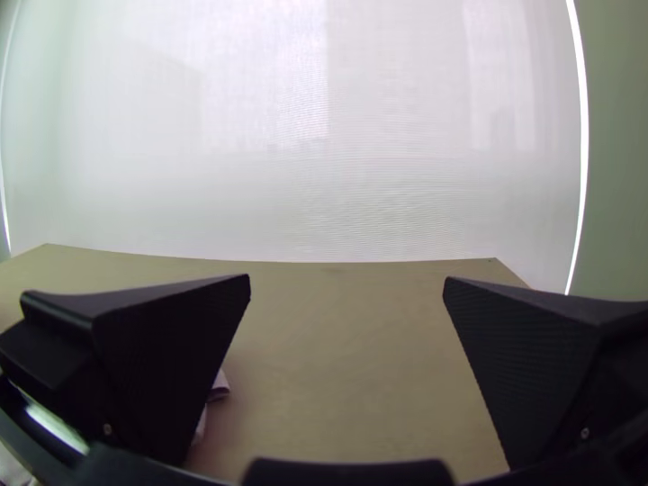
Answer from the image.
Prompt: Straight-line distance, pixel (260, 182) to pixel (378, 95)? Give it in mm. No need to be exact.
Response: 279 mm

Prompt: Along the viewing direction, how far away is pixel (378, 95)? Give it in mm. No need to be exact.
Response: 517 mm

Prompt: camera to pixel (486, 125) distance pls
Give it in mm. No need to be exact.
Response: 511 mm

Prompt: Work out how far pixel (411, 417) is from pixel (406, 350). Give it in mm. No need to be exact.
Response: 97 mm

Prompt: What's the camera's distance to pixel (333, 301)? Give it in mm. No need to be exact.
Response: 434 mm

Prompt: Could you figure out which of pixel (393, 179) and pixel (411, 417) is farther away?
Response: Pixel (393, 179)

